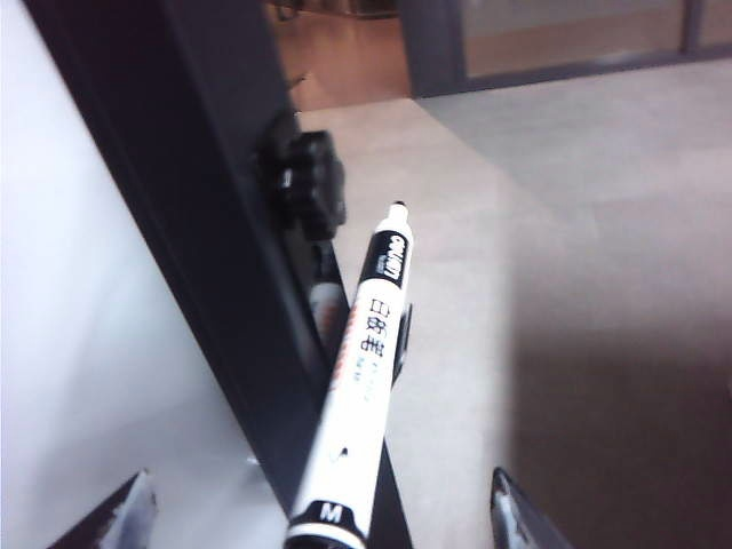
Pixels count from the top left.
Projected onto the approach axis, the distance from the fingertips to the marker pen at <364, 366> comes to 3.6 centimetres.
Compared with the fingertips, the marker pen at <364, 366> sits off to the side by 0.6 centimetres right.
